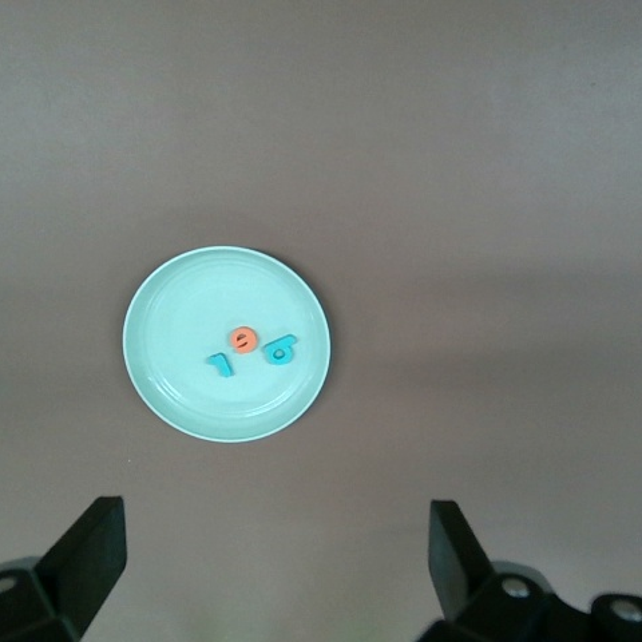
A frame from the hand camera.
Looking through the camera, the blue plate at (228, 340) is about 51.8cm away.
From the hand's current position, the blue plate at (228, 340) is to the left.
